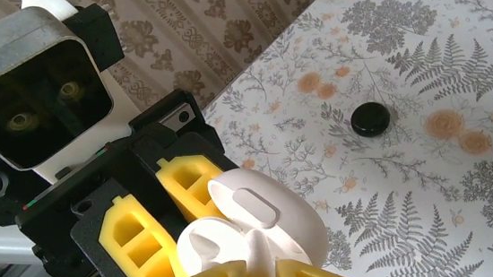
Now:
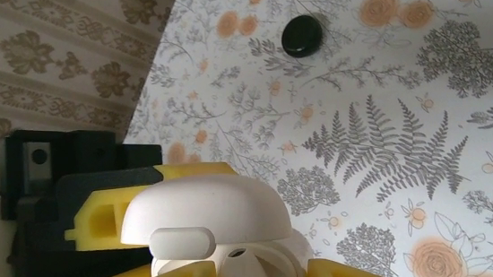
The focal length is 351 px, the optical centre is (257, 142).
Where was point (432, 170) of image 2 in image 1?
out of view
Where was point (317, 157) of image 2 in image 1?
[345, 224]
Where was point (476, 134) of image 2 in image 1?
[491, 262]
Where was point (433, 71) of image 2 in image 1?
[472, 194]
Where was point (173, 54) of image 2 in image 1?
[251, 86]
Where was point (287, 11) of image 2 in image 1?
[365, 93]
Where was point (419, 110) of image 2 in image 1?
[449, 222]
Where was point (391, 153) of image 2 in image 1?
[411, 247]
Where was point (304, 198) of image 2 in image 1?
hidden
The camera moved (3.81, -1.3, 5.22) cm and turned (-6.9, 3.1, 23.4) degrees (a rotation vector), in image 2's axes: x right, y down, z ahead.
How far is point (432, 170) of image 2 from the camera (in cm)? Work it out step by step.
Match in image 1: out of view, so can't triangulate
Depth ≈ 30.6 cm
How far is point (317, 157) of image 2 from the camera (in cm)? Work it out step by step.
Match in image 1: (345, 224)
Lens distortion: small
Corrected for the turn = (345, 224) rotated by (6.9, -3.1, -23.4) degrees = (341, 144)
Disparity in x = 341 - 317 = 24 px
Pixels from centre = 341 - 257 = 84 px
Depth = (focal length · move right - pixels from centre · move ahead) / disparity = (351 · 3.81 - 84 · 5.22) / 24 = (1337.31 - 438.48) / 24 = 898.83 / 24 = 37.5 cm
